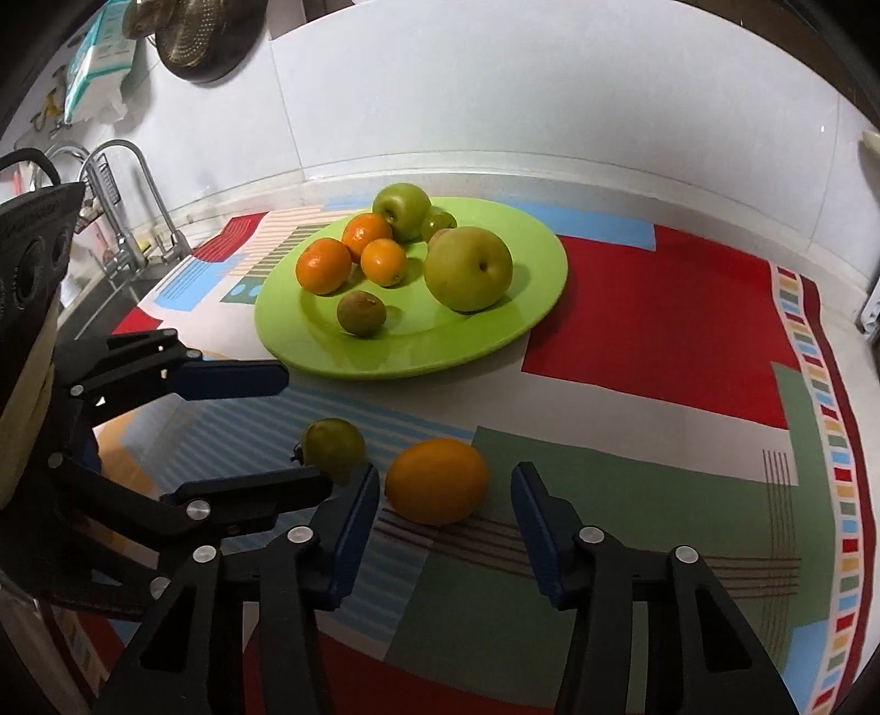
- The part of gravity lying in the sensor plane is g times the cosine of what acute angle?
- 47 deg.
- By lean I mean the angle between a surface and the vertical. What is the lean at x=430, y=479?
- 71 deg.
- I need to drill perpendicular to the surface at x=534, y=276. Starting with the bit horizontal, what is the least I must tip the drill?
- 77 deg.
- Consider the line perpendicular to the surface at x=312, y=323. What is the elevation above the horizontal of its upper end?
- 66 deg.
